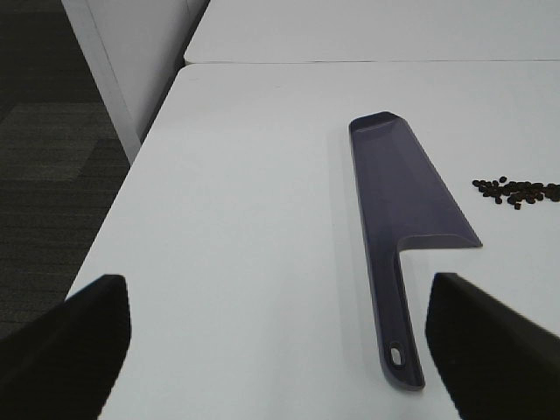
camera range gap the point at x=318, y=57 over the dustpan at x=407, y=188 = 19.8 centimeters
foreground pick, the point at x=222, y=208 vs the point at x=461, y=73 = the point at x=222, y=208
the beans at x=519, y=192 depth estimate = 46.5 centimeters
